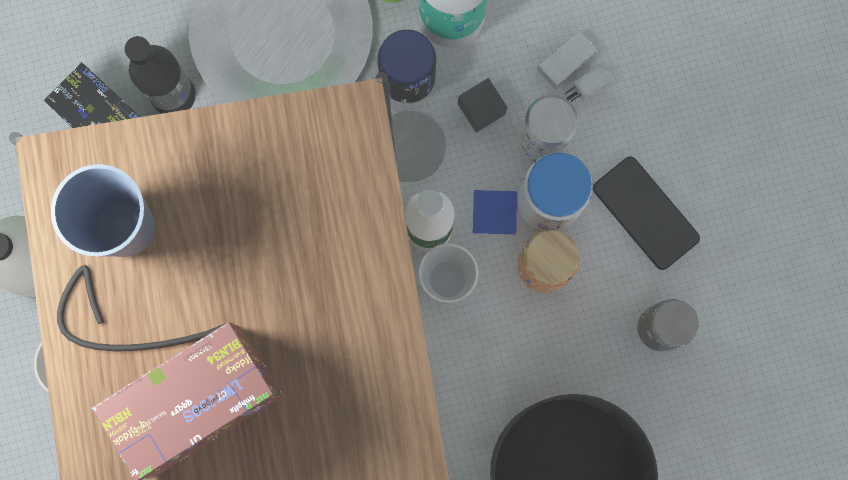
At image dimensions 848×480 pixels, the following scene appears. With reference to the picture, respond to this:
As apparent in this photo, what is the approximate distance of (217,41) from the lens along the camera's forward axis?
5.942ft

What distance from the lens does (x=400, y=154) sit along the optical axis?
5.898ft

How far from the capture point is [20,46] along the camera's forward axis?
1.819 m

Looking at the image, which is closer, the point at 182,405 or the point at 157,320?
the point at 182,405

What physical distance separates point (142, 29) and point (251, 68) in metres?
0.157

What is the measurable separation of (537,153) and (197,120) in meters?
0.676

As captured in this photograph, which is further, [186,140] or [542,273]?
[542,273]

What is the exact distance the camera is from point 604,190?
5.866ft

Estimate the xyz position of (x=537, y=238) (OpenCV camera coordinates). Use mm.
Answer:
(140, -2, 1680)

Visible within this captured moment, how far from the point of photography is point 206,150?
1.152 m

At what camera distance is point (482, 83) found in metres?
1.767

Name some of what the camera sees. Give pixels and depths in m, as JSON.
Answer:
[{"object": "can", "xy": [548, 127], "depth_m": 1.682}, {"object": "jar", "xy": [408, 65], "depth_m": 1.705}]

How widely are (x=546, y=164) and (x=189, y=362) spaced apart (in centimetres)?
71.6

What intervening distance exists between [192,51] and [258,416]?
0.798 meters

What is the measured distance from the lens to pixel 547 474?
1.746m

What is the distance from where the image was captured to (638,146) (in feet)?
5.918

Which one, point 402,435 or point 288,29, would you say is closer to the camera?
point 402,435

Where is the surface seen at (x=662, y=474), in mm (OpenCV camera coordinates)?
(307, 302, 1750)
